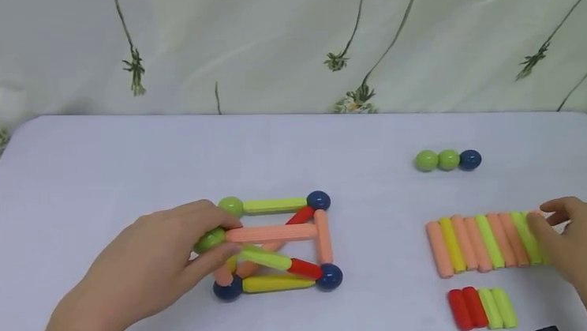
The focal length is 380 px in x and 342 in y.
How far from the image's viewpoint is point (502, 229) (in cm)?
50.4

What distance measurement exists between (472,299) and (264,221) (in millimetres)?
286

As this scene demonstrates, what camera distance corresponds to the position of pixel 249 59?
0.561m

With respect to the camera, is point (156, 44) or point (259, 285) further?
point (156, 44)

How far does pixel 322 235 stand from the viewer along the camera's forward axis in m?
0.490

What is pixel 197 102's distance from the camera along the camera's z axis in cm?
64.3

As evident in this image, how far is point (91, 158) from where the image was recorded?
1.960 feet

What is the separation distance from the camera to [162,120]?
0.655 meters

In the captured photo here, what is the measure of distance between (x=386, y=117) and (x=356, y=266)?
0.322 m

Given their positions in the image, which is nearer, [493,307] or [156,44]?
[493,307]

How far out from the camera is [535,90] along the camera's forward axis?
2.162 ft

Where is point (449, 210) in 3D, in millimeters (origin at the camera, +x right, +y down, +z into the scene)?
(231, 74, 543)

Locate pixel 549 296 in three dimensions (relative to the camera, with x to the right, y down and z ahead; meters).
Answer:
(0.309, 0.175, 0.428)

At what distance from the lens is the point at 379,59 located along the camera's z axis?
574 millimetres

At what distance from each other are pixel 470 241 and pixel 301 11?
1.308 ft

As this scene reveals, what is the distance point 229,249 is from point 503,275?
13.83 inches

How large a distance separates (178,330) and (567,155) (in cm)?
65.9

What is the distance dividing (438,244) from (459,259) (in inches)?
1.29

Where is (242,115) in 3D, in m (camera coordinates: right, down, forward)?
(-0.085, -0.094, 0.670)

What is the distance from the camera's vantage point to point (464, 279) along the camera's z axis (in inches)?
18.35
